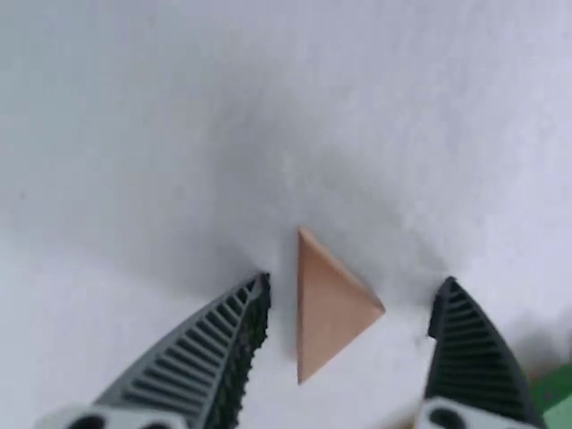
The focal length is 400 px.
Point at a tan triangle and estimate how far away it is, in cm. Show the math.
Pixel: (338, 308)
Edges: (298, 305), (383, 306)
Span in the image = sqrt((383 - 298)^2 + (306 - 305)^2) = 85 px
Actual span ≈ 2.6 cm
Distance = focal length * actual span / span in the image = 400 * 2.6 / 85 = 12.2 cm
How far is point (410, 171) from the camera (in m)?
0.114
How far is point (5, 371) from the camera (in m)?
0.131
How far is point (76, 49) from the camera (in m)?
0.100
